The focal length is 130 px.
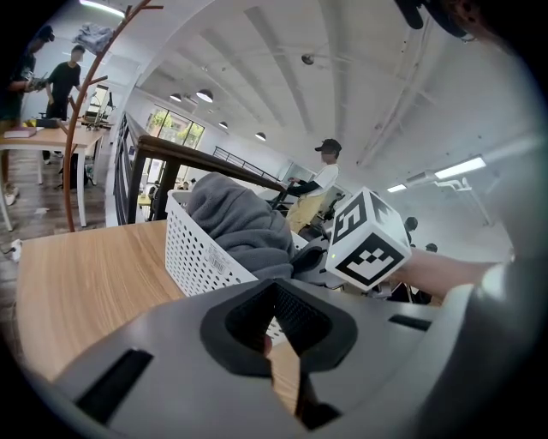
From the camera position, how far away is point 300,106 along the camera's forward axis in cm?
347.6

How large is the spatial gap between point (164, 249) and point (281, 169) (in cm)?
626.7

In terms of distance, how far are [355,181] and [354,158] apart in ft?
3.32

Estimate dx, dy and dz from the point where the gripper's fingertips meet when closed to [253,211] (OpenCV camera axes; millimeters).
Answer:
(-40, -62, 93)

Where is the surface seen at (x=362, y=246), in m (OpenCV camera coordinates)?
(0.073, 0.024, 0.091)

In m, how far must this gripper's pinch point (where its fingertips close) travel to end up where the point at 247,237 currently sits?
0.09

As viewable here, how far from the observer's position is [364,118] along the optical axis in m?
2.40

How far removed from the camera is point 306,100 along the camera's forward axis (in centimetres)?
308.1

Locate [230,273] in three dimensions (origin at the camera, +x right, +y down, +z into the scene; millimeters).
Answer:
(-58, 79, 164)

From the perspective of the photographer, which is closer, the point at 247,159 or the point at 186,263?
the point at 186,263

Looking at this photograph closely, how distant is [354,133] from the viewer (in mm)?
3232

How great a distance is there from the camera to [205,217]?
19.0 centimetres

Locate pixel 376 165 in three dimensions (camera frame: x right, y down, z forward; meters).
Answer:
(3.775, -1.885, 3.796)

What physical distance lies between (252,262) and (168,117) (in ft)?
22.78

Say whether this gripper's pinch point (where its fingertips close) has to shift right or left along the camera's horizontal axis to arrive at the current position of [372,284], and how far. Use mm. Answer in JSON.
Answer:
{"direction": "right", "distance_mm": 90}

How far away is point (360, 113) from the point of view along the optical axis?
2313 mm

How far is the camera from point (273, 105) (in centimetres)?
397.4

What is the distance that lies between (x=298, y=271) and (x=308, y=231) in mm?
468

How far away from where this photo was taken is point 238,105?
4.39 meters

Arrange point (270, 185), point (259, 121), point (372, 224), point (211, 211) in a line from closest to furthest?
point (372, 224)
point (211, 211)
point (270, 185)
point (259, 121)

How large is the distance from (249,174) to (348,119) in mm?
3848

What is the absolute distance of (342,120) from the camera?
3.02 m

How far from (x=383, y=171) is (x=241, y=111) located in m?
6.36

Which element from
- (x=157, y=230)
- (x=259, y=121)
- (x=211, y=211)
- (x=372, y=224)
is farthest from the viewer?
(x=259, y=121)

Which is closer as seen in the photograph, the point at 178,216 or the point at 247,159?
the point at 178,216

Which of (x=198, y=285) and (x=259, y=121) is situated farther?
(x=259, y=121)

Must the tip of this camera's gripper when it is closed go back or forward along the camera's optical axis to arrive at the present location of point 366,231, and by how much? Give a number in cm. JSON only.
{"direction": "back", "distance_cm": 2.4}
